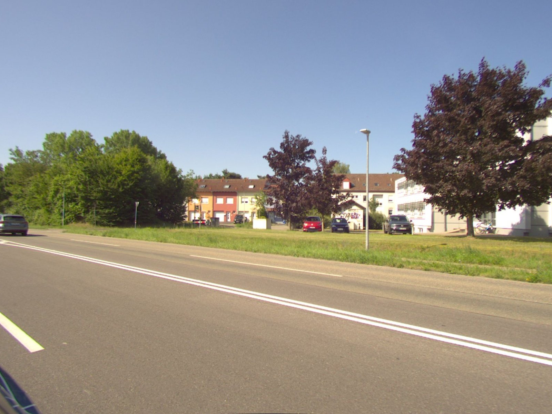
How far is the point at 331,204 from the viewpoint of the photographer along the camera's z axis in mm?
28226

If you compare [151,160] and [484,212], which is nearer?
[484,212]

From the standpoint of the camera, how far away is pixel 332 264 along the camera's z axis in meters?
11.6

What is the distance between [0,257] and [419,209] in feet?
122

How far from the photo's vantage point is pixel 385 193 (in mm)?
71254

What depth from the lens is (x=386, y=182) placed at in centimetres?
7436

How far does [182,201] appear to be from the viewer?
47.8m

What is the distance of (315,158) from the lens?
2901 cm

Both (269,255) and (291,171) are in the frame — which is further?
(291,171)

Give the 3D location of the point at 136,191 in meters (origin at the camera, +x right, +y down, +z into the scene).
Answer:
(-16.66, -1.83, 40.95)

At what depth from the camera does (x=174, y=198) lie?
4872 centimetres

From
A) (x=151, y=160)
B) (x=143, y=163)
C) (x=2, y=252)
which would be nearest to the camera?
(x=2, y=252)

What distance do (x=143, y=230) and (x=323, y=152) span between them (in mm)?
19194

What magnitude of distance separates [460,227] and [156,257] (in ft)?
108

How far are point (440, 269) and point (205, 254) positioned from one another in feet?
27.6

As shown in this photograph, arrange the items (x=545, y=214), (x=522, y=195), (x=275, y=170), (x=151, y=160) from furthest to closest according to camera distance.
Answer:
1. (x=151, y=160)
2. (x=275, y=170)
3. (x=545, y=214)
4. (x=522, y=195)

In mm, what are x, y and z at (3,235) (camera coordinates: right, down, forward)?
(-16841, 1738, 21152)

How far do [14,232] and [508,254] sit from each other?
87.5 ft

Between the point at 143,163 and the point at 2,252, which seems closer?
the point at 2,252

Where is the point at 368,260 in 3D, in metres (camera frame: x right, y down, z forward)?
(3.13, 1.75, 11.65)

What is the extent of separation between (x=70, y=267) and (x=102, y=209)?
112 feet

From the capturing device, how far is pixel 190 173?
55633mm

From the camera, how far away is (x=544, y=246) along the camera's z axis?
16.6 m
